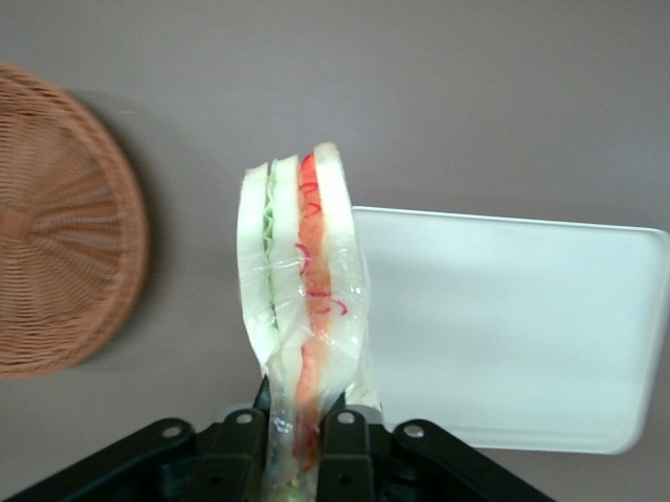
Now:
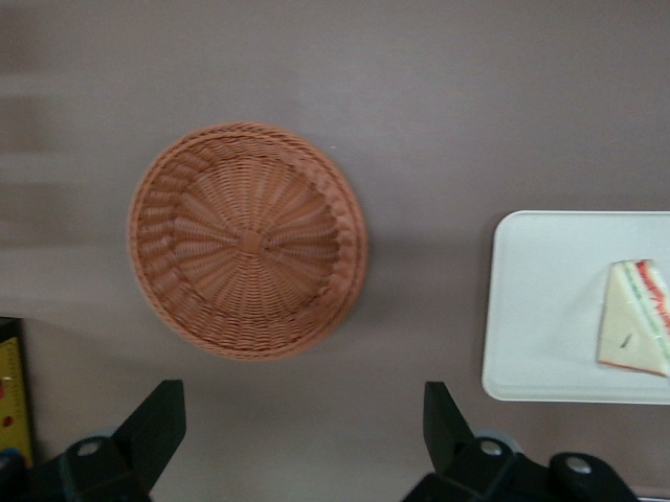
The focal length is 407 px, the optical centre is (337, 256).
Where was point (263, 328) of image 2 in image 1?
[33, 336]
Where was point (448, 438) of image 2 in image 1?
on the gripper
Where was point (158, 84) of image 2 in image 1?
out of view
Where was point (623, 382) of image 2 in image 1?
[477, 417]
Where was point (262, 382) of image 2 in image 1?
[40, 405]
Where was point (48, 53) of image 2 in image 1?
out of view
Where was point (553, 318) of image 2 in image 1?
[396, 338]
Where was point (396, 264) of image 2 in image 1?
[206, 262]
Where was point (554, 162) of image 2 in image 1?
[395, 148]
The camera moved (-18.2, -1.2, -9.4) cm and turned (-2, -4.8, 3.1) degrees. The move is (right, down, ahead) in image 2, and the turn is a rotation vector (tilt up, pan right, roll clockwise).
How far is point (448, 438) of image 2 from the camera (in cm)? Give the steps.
Same point in image 1: it moves with the camera, so can't triangulate
Estimated depth ≈ 11.4 cm
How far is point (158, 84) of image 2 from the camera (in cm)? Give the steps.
Same point in image 1: out of view, so can't triangulate
Estimated depth ≈ 50.6 cm
